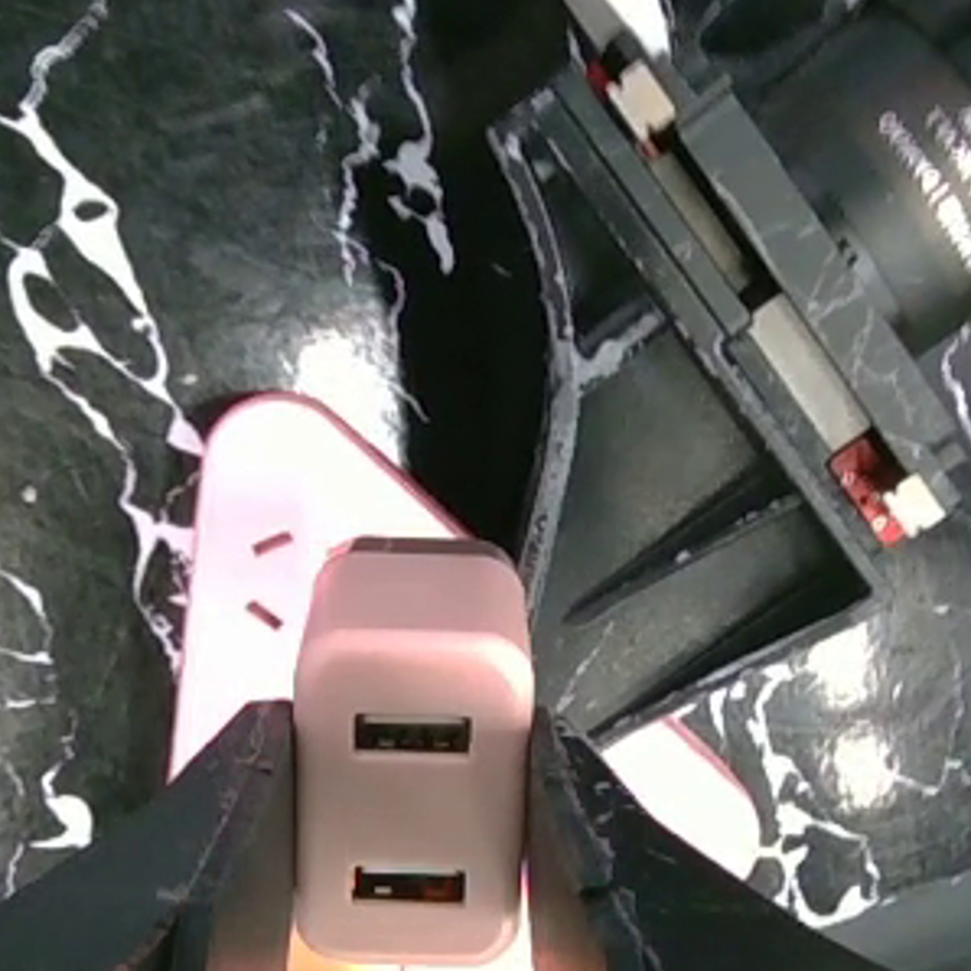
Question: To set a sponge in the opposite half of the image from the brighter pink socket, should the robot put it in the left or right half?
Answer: Right

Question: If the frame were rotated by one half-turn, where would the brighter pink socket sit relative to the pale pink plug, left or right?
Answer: Right

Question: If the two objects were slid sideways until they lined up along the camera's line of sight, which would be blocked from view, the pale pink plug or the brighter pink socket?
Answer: The brighter pink socket

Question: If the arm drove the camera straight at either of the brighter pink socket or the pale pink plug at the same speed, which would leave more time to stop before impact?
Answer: The brighter pink socket

